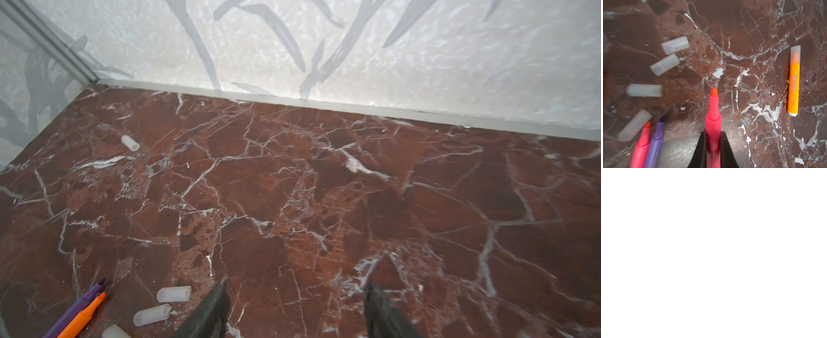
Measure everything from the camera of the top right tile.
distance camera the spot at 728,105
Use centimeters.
Roughly 16.4 centimeters from the viewpoint.
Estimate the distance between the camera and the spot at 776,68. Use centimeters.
Maybe 19.4 centimeters.
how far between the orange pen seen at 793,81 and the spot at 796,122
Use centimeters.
8.4 centimeters or so.
